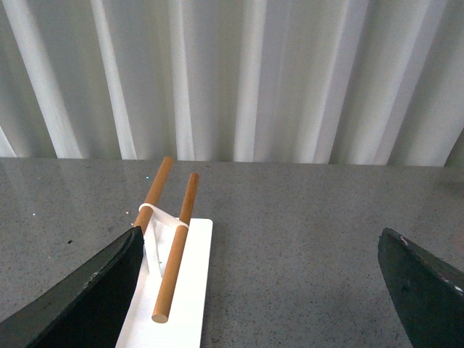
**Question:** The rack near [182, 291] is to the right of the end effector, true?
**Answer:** No

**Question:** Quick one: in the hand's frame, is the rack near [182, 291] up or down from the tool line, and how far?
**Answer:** 10.3 inches down

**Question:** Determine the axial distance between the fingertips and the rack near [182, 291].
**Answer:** 7.4 inches

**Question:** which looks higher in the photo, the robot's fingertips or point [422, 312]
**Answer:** The robot's fingertips

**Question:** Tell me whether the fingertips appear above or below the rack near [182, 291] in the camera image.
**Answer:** Above

